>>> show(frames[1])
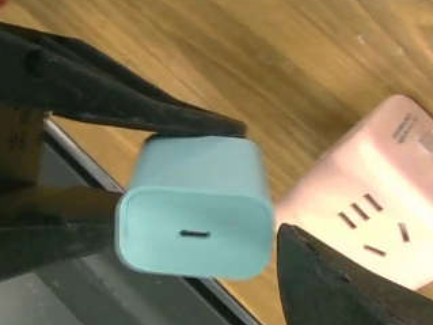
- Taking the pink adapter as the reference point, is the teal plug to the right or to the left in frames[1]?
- Left.
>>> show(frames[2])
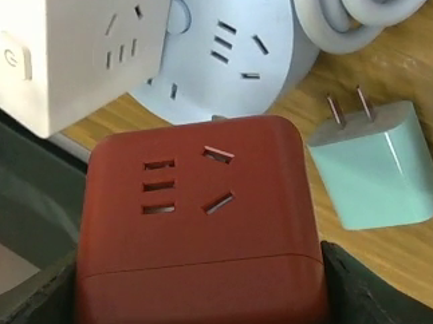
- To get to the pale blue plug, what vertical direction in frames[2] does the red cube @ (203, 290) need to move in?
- Up.
